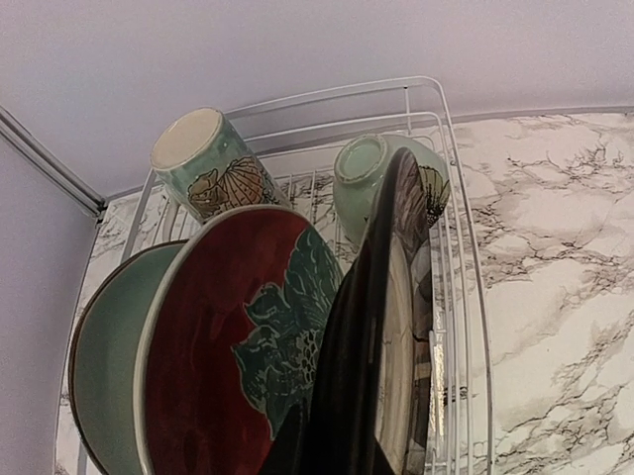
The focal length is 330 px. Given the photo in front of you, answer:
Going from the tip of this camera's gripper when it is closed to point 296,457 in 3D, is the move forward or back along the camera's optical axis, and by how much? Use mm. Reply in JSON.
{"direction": "back", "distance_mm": 31}

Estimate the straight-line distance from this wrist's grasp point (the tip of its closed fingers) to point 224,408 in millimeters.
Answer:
69

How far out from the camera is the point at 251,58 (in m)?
0.341

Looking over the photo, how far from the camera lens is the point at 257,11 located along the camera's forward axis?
11.35 inches

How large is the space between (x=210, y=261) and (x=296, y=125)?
13.33 inches

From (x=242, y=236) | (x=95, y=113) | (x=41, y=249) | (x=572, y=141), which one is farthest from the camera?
(x=41, y=249)

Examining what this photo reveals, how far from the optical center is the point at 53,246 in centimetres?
46.9

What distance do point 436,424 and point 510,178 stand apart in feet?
0.881

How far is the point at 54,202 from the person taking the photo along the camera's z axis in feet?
1.574

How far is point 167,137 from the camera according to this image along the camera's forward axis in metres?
0.262

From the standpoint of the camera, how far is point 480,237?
1.026ft

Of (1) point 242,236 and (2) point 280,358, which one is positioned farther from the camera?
(2) point 280,358

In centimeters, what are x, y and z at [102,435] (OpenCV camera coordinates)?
(-12.2, 10.6, 13.7)

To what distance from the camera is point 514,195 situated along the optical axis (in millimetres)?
321

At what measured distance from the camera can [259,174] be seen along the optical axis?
0.295 m

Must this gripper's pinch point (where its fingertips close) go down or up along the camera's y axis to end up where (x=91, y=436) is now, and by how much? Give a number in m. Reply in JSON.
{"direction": "down", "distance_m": 0.050}

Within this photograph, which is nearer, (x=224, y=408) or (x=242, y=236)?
(x=224, y=408)

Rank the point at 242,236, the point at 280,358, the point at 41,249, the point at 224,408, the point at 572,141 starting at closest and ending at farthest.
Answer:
the point at 224,408 → the point at 242,236 → the point at 280,358 → the point at 572,141 → the point at 41,249

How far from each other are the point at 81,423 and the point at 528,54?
1.742 ft

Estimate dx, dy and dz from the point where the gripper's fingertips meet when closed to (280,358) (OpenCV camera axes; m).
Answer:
(-0.026, 0.015, 0.099)

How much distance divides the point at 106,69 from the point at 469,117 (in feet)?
1.562

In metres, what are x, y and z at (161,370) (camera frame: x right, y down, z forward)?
(-0.056, 0.044, 0.101)

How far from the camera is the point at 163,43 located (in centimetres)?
30.9

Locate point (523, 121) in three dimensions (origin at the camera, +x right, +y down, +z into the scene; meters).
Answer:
(0.262, -0.161, 0.364)

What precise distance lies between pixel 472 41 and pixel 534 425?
1.303 ft

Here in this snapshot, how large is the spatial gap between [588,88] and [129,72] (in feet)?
2.021
